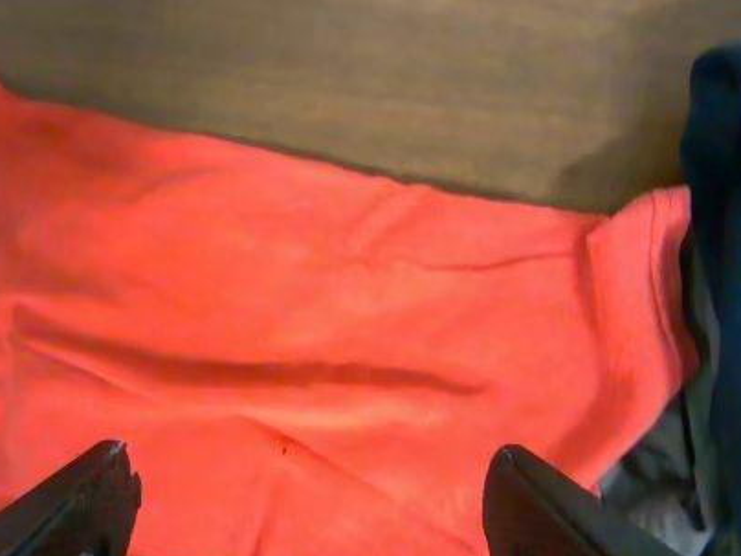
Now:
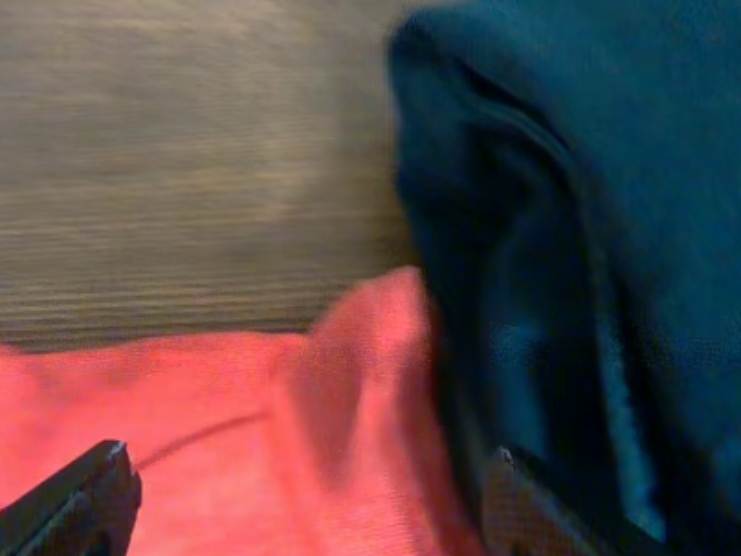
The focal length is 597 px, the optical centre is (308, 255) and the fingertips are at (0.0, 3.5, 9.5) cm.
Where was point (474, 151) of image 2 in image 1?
out of view
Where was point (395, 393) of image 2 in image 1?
[662, 249]
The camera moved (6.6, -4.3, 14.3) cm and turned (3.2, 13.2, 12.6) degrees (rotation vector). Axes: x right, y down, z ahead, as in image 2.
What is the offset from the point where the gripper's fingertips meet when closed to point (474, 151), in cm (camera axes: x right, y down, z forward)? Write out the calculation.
Match in image 1: out of view, so can't triangulate
Estimated depth: about 12.6 cm
Right of the camera = (x - centre x) * depth / focal length = (474 - 308) * 12.6 / 597 = 3.5 cm
Down from the camera = (y - centre y) * depth / focal length = (151 - 255) * 12.6 / 597 = -2.2 cm
Offset = (right, down, depth) - fingertips = (3.5, -2.2, 12.6) - (0.0, 3.5, 9.5) = (3.5, -5.7, 3.1) cm
Between the fingers? no
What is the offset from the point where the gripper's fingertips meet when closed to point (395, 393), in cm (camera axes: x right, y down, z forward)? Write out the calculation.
Match in image 1: (662, 249)
Lens distortion: small
Without the rotation = (662, 249) rotated by (-3.2, -13.2, -12.6) degrees = (491, 226)
Shift in y = 226 - 393 = -167 px
Pixels from centre = 226 - 255 = -29 px
Depth = (focal length * move down - pixels from centre * move ahead) / shift = (597 * (-4.3) - (-29) * 14.3) / (-167) = (-2567.1 - (-414.7)) / (-167) = -2152.4 / (-167) = 12.9 cm
Right of the camera = (x - centre x) * depth / focal length = (395 - 308) * 12.9 / 597 = 1.9 cm
Down from the camera = (y - centre y) * depth / focal length = (393 - 255) * 12.9 / 597 = 3.0 cm
Offset = (right, down, depth) - fingertips = (1.9, 3.0, 12.9) - (0.0, 3.5, 9.5) = (1.9, -0.5, 3.4) cm
Between the fingers? no
